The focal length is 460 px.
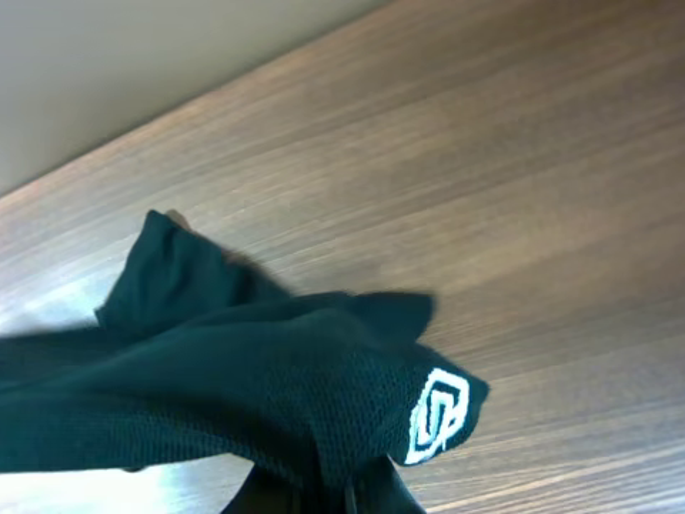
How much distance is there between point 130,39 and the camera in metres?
0.463

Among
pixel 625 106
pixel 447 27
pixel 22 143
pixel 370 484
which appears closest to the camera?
pixel 370 484

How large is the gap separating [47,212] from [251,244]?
0.308 m

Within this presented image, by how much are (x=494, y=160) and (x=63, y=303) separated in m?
0.525

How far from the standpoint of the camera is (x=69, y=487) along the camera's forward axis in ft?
1.642

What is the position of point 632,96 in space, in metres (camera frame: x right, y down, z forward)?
(0.272, -0.150, 0.436)

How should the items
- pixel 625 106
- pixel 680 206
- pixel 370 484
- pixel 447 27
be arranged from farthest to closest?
pixel 447 27 → pixel 625 106 → pixel 680 206 → pixel 370 484

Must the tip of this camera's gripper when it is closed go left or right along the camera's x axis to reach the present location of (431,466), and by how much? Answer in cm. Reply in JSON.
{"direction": "right", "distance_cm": 8.1}

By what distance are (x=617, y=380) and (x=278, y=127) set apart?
0.418 m

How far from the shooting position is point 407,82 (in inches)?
19.68

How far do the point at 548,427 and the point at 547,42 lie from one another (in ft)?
1.216

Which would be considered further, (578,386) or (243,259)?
(243,259)

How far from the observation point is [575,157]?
43.7 cm

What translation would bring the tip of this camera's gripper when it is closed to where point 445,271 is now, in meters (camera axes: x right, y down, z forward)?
(0.101, -0.020, 0.351)

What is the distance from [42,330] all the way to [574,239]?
1.986 feet

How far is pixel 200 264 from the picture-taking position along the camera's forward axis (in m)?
0.512

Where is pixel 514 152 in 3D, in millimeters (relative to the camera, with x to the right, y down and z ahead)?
(167, -102, 453)

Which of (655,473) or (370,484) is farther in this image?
(655,473)

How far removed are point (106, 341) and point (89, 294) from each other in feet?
0.263

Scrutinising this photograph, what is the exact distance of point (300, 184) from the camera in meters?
0.507

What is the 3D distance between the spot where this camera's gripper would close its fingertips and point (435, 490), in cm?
36.4

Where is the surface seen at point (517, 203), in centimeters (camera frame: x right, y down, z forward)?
(16.5, -5.1, 44.2)

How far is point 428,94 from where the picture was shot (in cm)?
49.1

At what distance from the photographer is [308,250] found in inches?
19.20

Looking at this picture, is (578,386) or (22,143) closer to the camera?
(578,386)

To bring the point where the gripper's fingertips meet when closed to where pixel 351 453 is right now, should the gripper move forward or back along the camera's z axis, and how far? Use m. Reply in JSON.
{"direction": "back", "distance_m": 0.025}

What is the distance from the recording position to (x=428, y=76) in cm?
49.5
